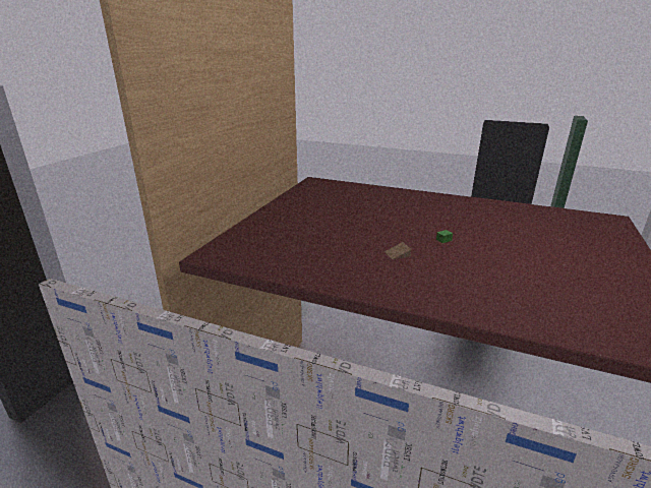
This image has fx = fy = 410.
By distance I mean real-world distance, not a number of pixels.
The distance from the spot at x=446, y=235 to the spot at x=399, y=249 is 0.142 meters.
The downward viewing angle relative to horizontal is 26 degrees.
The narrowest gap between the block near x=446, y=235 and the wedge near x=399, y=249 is 0.110 meters.
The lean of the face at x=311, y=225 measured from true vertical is 90 degrees.
